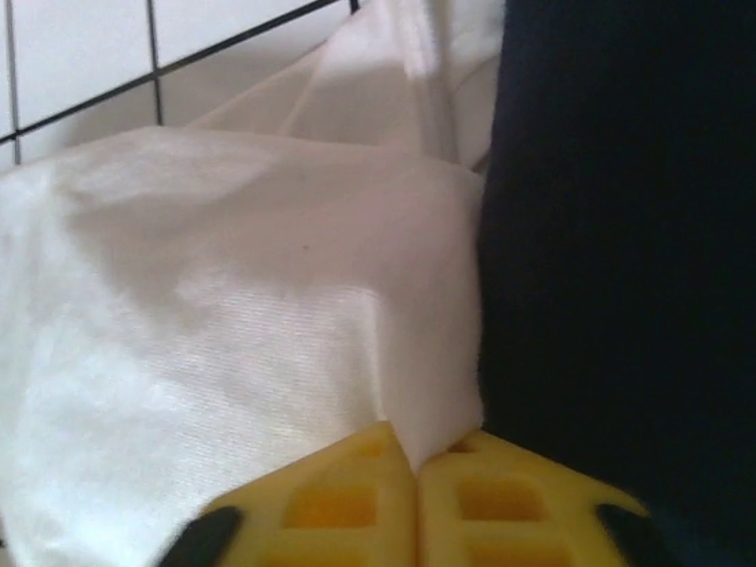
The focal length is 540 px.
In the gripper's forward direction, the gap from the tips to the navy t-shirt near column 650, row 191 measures 4 cm.
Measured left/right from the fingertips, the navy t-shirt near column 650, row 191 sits 5 cm to the right.
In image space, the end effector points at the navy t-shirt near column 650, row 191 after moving up.
